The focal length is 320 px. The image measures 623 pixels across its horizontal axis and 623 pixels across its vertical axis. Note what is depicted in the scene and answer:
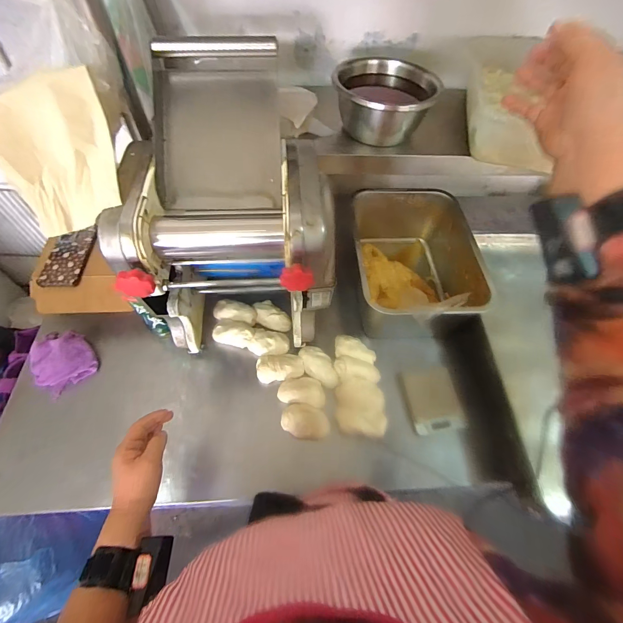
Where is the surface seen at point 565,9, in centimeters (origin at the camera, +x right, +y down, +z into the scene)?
(62.1, -73.7, 78.8)

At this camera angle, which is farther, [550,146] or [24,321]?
[24,321]

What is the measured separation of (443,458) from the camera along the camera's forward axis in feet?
1.972

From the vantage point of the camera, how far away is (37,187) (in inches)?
16.17

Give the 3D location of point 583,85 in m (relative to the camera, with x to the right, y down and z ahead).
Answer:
(0.222, -0.184, 0.263)

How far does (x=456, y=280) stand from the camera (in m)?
0.748

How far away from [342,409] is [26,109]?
0.640 metres

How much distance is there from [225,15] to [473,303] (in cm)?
77.2

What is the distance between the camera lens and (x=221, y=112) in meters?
0.510

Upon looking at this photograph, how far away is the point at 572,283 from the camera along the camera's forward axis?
0.858ft

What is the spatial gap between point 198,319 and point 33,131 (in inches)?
15.44

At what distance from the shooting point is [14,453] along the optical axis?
0.563 m

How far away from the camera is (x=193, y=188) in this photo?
0.500 meters

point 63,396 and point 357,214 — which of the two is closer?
point 63,396

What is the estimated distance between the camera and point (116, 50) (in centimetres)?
45.4

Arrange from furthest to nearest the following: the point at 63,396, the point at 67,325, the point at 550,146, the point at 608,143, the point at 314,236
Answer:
the point at 67,325
the point at 63,396
the point at 314,236
the point at 550,146
the point at 608,143

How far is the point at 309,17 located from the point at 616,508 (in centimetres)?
86.8

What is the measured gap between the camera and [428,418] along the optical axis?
0.637 meters

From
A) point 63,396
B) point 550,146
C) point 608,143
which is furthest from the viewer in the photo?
point 63,396

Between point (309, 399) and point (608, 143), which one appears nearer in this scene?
point (608, 143)

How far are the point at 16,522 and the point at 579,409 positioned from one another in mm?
1252

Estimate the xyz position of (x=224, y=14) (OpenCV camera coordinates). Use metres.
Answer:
(-0.174, -0.591, 0.641)

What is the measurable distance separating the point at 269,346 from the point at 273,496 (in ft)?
1.060
